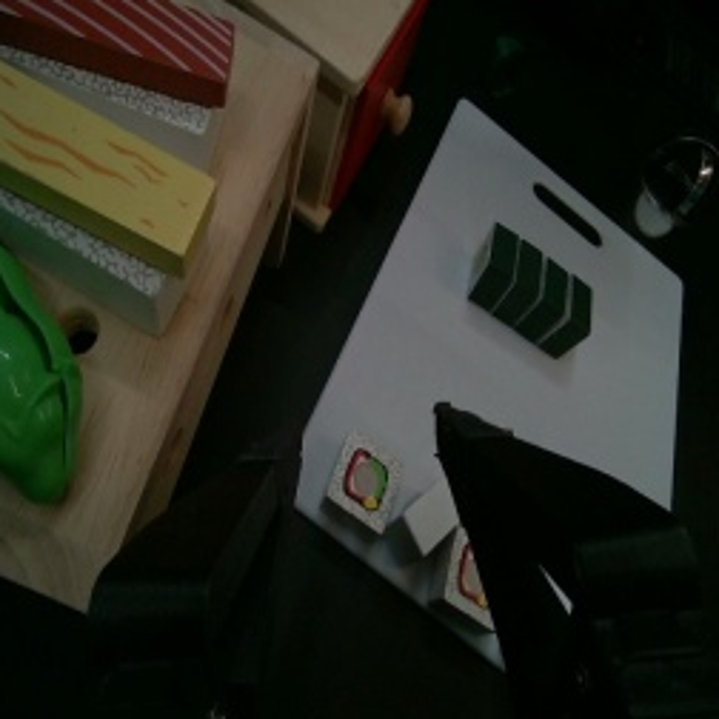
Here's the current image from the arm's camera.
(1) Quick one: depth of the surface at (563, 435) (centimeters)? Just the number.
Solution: 34.2
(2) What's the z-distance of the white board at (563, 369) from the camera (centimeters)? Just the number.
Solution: 36.3
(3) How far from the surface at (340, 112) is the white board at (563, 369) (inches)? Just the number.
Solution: 9.1
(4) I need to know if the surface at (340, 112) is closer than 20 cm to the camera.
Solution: No.
